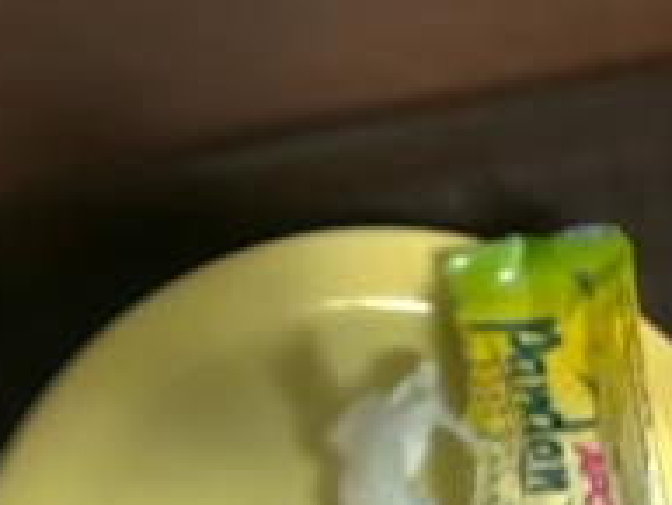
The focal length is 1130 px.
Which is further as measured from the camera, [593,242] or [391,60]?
[391,60]

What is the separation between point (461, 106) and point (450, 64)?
18 mm

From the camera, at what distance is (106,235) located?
0.28m

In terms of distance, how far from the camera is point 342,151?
11.30 inches

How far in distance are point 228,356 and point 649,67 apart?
0.15m

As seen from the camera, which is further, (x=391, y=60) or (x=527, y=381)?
(x=391, y=60)

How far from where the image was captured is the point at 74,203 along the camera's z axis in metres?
0.28

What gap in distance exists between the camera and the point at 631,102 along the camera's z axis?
30.9cm

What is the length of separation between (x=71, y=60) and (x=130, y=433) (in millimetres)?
101

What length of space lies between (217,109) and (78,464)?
100mm

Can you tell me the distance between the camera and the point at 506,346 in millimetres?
253

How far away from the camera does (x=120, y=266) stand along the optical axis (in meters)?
0.27

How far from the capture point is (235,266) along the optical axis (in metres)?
0.26

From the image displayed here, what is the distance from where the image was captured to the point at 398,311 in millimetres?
267

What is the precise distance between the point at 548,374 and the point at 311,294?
0.06m

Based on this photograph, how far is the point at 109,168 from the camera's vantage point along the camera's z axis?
28.3cm

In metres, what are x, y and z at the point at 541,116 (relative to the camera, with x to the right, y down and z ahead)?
(0.053, -0.034, 0.301)

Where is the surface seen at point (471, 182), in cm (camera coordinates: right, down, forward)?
(3.5, -1.7, 29.6)

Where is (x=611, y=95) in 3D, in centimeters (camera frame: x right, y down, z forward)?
(7.3, -4.1, 30.7)

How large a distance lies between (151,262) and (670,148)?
14.3 centimetres
